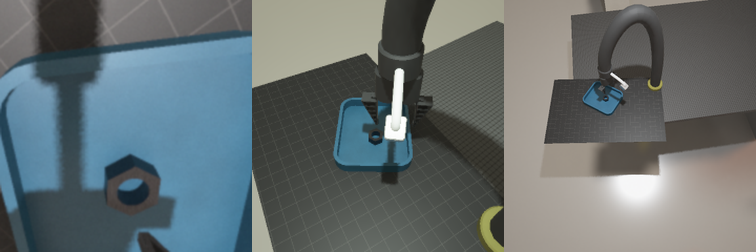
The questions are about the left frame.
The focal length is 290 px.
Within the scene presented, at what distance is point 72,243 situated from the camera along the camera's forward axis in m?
0.210

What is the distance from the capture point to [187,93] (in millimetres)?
182

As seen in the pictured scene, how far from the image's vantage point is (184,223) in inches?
8.65

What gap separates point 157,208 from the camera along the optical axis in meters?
0.210

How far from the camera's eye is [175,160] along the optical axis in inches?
7.77

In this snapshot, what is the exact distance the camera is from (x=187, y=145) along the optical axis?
0.639 feet

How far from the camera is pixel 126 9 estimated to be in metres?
0.162
